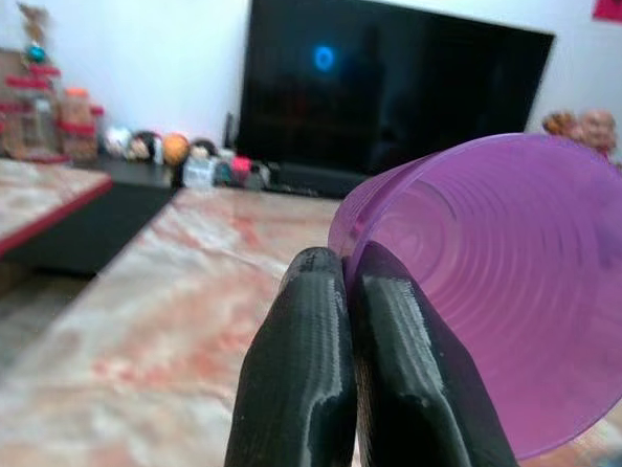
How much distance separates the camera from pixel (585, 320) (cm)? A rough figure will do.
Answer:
12 cm
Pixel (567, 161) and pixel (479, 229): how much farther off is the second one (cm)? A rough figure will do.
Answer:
5 cm
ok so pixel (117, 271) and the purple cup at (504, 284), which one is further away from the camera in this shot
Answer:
Pixel (117, 271)
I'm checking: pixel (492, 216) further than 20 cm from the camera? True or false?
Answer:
False
